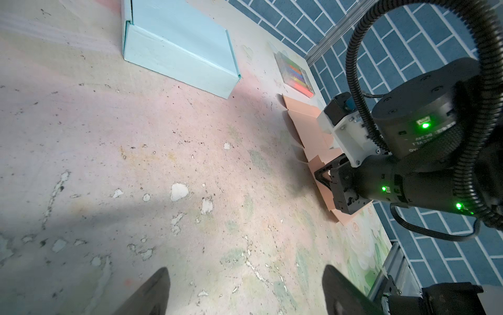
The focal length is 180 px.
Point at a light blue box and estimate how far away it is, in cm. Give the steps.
Pixel: (175, 42)
Opposite edges: (122, 17), (236, 61)
Size in pixels = sqrt((236 - 122)^2 + (61 - 17)^2) = 122 px
Actual size ≈ 15.4 cm
Distance = focal length * actual size / size in pixels = 180 * 15.4 / 122 = 22.7 cm
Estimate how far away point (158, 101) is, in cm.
21.9
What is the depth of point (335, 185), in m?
0.252
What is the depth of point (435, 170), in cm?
15.6
